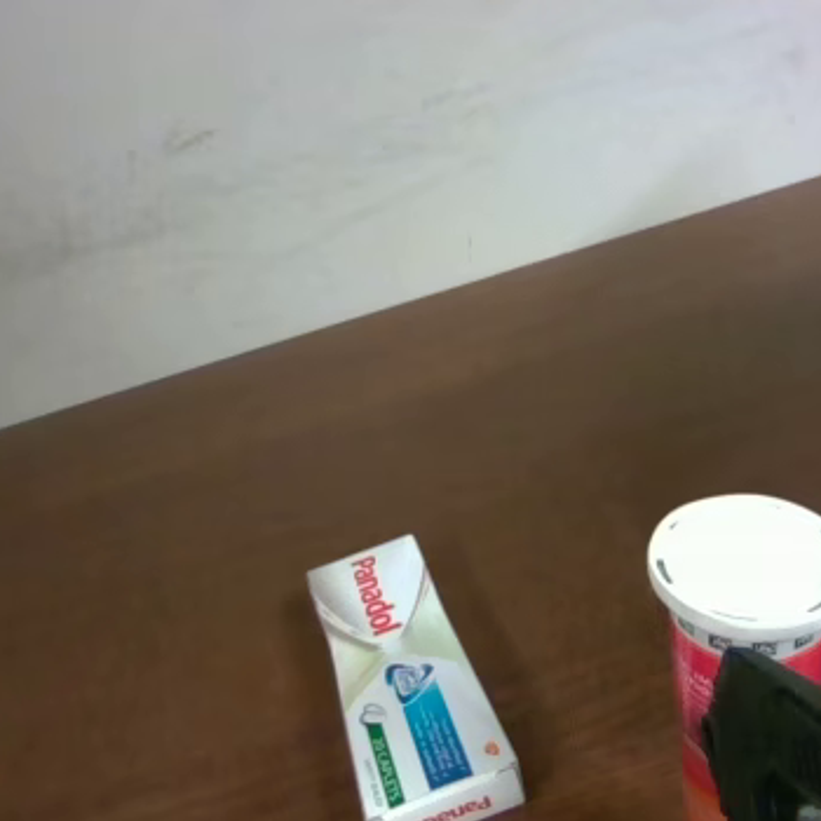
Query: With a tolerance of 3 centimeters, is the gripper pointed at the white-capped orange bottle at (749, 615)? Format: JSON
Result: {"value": false}
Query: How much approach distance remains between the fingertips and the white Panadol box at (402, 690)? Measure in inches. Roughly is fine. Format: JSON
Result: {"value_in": 5}
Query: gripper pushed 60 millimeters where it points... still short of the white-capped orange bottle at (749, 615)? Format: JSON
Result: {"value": false}
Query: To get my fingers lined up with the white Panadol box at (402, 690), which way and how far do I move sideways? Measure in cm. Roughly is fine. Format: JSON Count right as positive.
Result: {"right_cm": 2}
